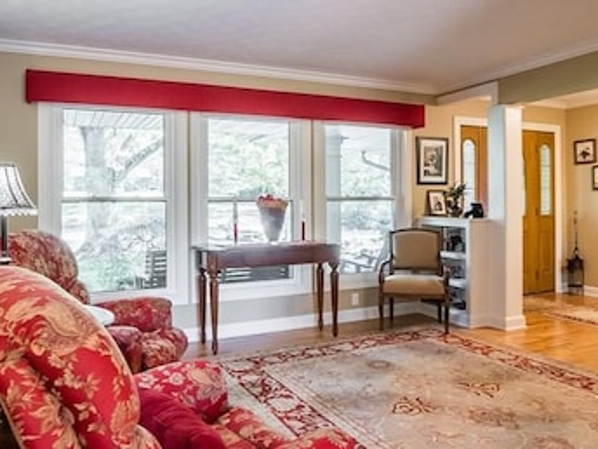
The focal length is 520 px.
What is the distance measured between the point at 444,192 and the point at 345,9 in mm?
2869

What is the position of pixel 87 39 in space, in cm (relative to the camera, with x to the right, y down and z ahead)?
(-156, -137, 383)

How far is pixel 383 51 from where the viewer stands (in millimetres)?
4124

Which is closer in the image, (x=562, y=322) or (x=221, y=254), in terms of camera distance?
(x=221, y=254)

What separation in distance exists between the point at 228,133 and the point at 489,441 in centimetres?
323

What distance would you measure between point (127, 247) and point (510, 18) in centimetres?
339

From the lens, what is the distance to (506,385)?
336 centimetres

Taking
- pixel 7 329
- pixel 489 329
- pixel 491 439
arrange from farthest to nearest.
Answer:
pixel 489 329 → pixel 491 439 → pixel 7 329

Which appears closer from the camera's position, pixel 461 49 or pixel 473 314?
pixel 461 49

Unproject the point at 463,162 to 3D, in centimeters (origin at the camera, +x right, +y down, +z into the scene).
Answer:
(191, -72, 594)

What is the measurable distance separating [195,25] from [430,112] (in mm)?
2976

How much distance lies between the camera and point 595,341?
4.37 meters

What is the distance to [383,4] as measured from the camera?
3112mm

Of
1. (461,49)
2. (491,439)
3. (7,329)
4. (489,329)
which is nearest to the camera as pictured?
(7,329)

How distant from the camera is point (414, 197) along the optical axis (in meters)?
5.51

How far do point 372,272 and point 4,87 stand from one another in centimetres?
365

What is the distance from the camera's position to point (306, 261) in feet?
15.0

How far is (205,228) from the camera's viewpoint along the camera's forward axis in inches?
181

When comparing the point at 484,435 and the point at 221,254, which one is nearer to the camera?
the point at 484,435

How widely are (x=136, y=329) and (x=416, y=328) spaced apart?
9.36 feet

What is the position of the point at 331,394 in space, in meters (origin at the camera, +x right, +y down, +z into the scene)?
(0.21, 1.05, 3.29)

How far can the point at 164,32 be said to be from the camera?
366 centimetres

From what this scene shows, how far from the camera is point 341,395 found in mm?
3260
